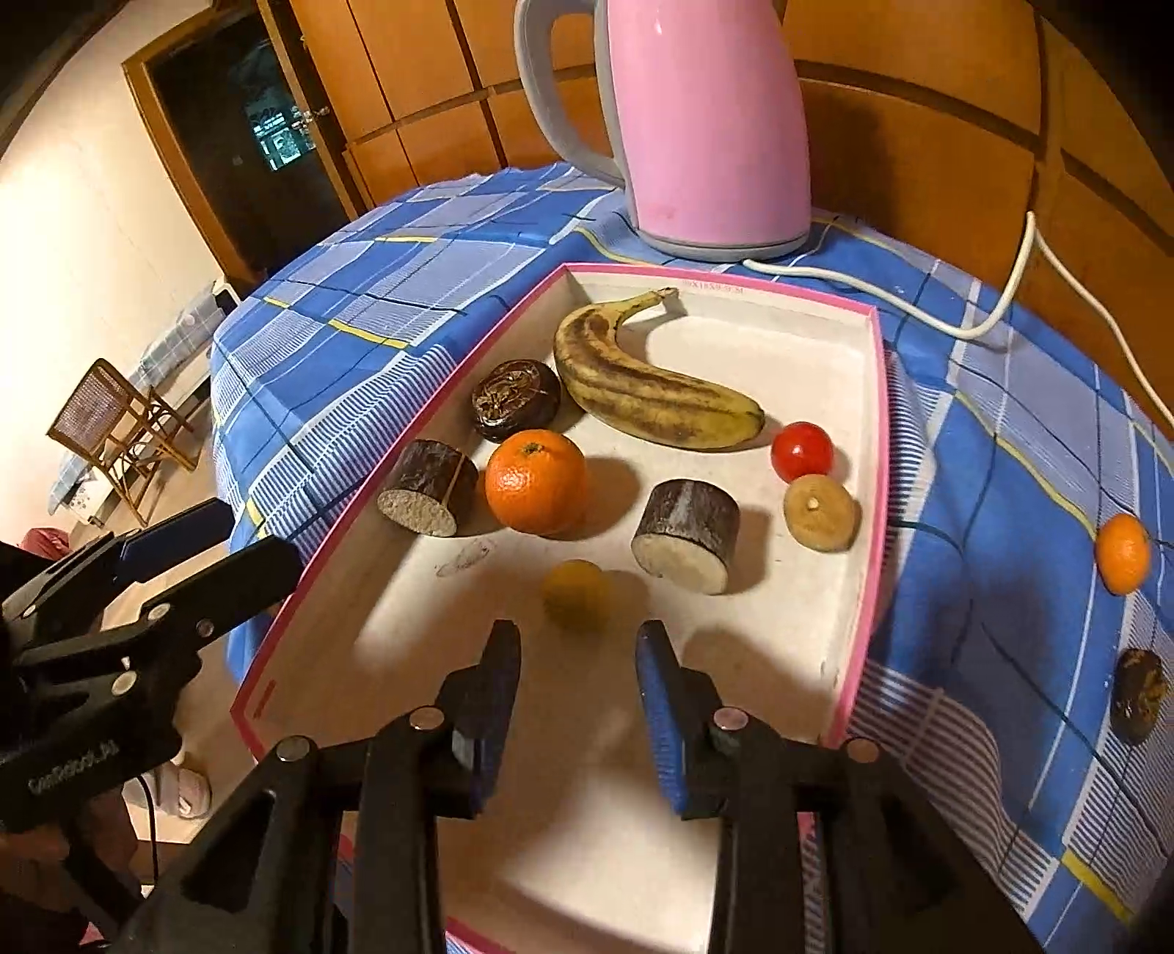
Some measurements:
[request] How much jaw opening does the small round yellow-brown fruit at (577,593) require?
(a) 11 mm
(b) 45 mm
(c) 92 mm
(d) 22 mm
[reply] d
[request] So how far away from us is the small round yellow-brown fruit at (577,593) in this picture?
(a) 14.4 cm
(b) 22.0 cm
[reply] a
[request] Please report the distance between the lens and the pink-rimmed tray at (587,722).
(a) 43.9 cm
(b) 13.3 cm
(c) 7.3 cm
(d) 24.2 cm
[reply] b
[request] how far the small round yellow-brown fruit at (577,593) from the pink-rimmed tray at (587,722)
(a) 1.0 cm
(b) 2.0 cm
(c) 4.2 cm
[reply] c
